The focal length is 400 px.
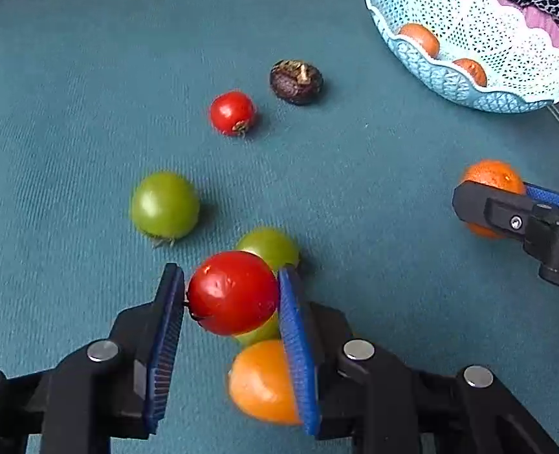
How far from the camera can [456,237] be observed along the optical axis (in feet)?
0.775

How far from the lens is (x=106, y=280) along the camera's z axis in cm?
18.6

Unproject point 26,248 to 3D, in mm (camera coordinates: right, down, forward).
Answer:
(-136, 15, 184)

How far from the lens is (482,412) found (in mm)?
64

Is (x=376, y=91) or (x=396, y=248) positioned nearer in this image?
(x=396, y=248)

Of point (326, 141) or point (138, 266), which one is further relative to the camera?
point (326, 141)

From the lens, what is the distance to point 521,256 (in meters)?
0.234

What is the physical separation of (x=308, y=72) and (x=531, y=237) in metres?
0.196

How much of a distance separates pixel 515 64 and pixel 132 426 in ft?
1.471

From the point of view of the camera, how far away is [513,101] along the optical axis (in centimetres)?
25.4

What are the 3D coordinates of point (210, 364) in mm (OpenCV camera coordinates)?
(-30, 64, 174)

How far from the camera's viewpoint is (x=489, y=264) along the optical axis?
8.96 inches

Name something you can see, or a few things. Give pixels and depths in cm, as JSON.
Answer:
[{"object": "red tomato", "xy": [232, 291], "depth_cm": 11.2}, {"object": "orange fruit", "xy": [261, 390], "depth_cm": 14.4}]

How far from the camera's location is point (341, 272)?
8.37 inches

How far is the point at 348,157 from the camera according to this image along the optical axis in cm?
26.1

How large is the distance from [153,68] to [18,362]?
237 millimetres

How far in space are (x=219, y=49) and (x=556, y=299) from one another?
32.9 centimetres

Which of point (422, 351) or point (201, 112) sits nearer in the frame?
point (422, 351)
